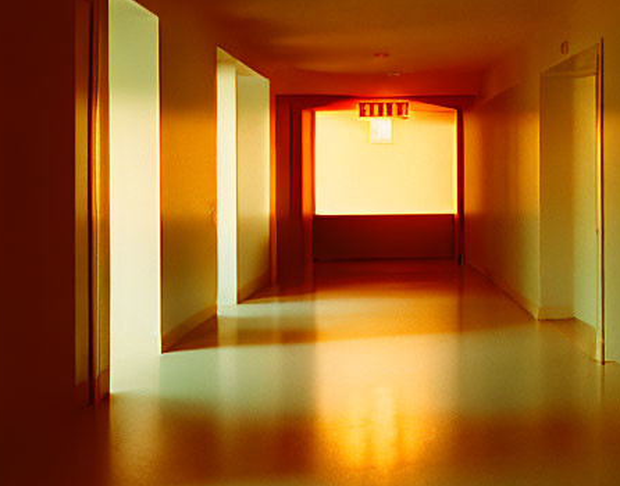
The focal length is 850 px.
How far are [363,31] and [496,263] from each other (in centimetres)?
431

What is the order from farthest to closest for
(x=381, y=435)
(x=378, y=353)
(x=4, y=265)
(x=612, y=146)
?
(x=378, y=353)
(x=612, y=146)
(x=381, y=435)
(x=4, y=265)

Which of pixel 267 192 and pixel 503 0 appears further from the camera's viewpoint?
pixel 267 192

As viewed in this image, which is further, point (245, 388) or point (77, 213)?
point (245, 388)

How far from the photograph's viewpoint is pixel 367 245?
1572cm

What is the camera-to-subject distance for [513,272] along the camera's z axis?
34.4ft

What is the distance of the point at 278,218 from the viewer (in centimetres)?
1335

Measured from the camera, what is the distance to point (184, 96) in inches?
292

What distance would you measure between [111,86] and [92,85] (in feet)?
5.42

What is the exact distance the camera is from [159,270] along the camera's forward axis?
6927 millimetres

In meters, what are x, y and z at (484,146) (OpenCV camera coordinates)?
(2.57, -1.44, 12.70)

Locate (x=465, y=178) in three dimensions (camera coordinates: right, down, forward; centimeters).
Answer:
(259, -111, 1448)

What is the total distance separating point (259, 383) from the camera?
20.2 feet

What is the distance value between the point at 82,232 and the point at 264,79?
6.98 m

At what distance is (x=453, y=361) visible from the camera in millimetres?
6905

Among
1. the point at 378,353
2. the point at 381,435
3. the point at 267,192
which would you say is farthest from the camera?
the point at 267,192

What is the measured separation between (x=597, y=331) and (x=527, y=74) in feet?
10.7

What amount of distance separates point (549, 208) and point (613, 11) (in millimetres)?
2856

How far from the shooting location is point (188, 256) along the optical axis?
777 centimetres

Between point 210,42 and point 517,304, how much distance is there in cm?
461

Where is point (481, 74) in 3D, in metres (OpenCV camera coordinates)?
(2.63, -2.61, 13.11)

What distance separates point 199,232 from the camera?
8.09 m
